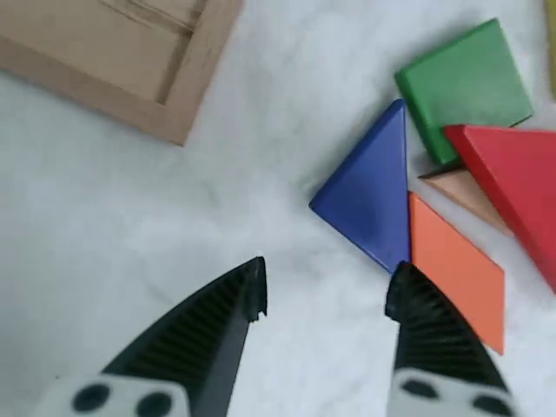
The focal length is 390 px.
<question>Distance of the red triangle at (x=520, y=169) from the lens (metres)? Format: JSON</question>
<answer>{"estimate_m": 0.125}</answer>
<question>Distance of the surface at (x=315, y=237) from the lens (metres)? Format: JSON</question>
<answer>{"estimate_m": 0.143}</answer>
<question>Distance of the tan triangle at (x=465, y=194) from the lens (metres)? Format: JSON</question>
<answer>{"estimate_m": 0.133}</answer>
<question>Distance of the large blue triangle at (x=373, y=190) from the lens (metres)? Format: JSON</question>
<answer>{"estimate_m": 0.130}</answer>
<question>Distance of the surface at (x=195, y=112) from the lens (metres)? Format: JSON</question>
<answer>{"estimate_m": 0.124}</answer>
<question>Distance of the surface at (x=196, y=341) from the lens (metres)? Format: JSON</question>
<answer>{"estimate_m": 0.091}</answer>
